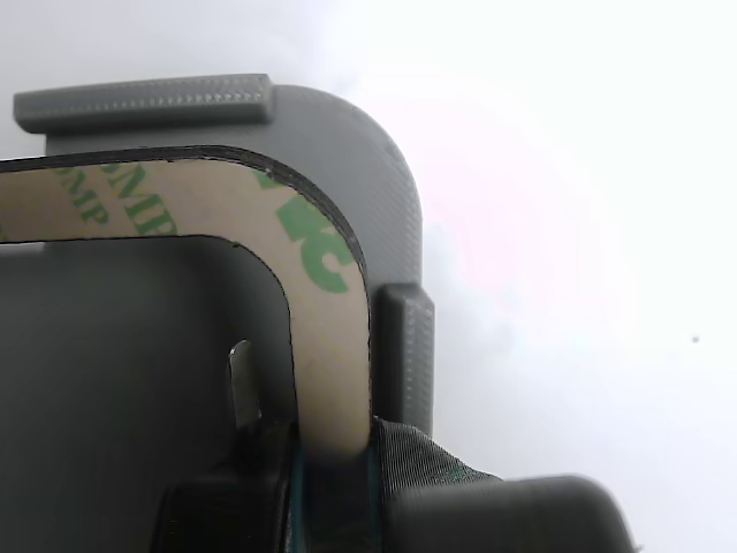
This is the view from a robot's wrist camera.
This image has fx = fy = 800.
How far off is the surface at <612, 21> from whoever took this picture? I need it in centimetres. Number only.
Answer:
22.3
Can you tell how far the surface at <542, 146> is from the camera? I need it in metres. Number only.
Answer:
0.227
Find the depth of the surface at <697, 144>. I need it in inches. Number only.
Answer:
9.1
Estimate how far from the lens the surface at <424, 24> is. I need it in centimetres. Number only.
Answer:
22.0
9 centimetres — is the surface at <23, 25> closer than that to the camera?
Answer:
no
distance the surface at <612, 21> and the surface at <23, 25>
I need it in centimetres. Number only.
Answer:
18.4
